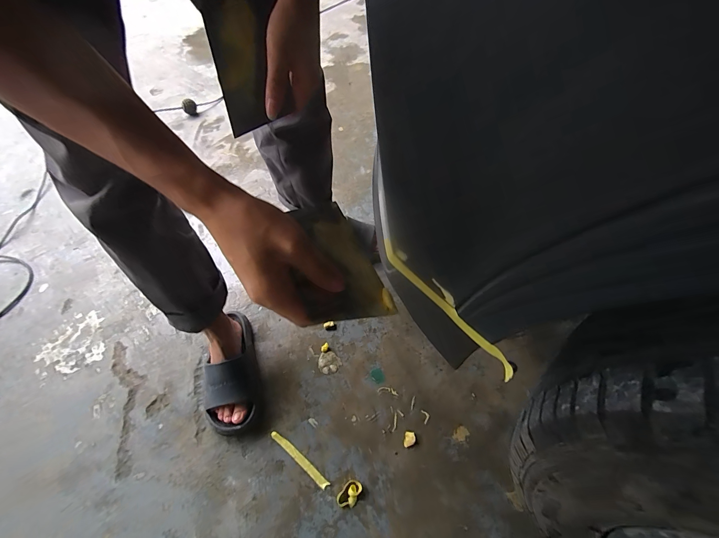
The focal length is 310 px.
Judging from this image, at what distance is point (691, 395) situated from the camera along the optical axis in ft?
0.60

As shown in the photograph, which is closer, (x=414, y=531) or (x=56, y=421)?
(x=414, y=531)

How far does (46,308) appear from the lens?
0.85 meters

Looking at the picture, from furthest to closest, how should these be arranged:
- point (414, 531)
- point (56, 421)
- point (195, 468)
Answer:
point (56, 421) > point (195, 468) > point (414, 531)

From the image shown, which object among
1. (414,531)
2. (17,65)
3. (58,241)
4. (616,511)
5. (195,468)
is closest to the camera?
(17,65)

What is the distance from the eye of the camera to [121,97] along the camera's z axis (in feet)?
0.77

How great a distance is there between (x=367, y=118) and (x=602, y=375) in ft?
4.52

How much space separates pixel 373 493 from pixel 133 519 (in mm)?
434

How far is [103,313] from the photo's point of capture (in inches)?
32.63

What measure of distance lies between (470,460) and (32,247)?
137.3cm

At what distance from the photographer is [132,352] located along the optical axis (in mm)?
759

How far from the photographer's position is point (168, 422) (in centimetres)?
65.7

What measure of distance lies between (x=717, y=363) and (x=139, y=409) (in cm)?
88.4

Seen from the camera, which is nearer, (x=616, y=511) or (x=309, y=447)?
(x=616, y=511)

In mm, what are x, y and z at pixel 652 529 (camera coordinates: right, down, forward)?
(242, 216, 257)

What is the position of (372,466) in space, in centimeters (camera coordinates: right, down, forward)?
(2.4, 37.5, 59.2)

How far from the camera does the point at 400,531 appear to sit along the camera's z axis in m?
0.54

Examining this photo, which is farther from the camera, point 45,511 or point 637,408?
point 45,511

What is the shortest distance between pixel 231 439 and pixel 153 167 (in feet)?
1.94

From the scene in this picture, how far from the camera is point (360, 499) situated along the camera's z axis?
55.4cm

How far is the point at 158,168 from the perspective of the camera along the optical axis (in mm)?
220

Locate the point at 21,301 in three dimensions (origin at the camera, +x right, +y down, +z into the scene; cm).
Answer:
(-94.1, 9.0, 86.8)

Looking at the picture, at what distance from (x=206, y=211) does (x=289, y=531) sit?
578 millimetres
